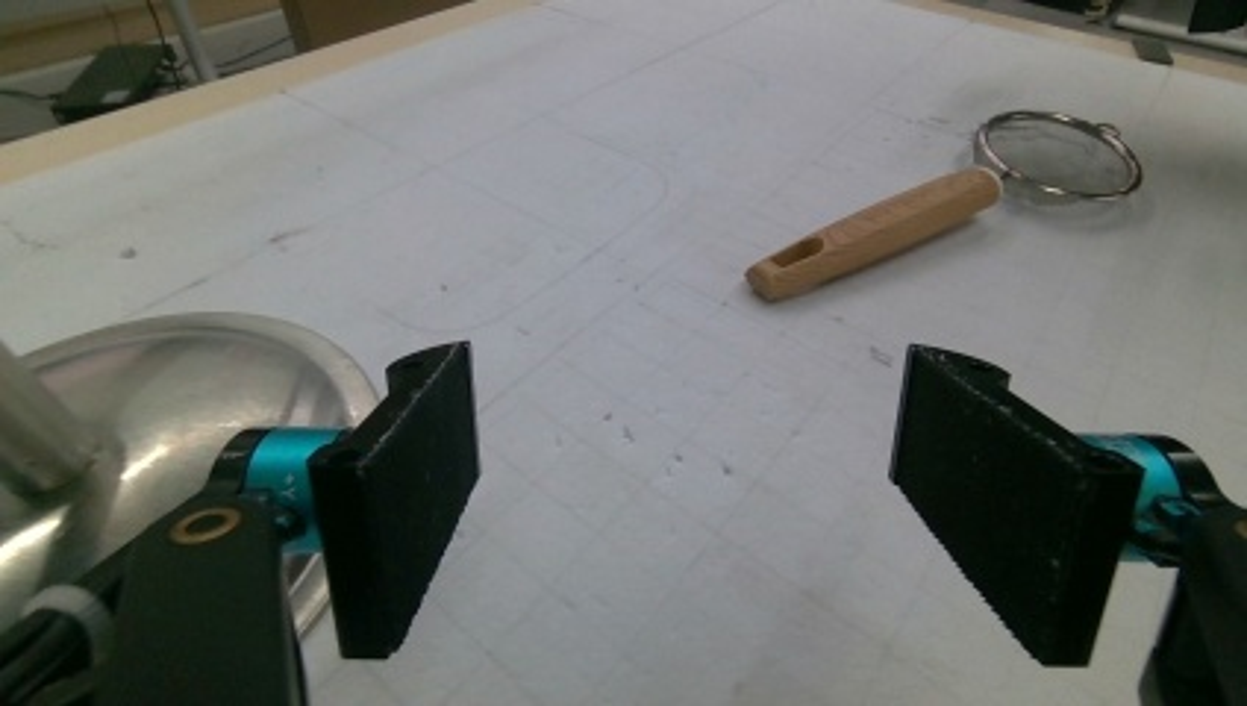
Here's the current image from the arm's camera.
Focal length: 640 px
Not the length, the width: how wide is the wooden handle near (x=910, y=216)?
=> 2cm
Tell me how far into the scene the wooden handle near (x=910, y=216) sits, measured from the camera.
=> 25cm
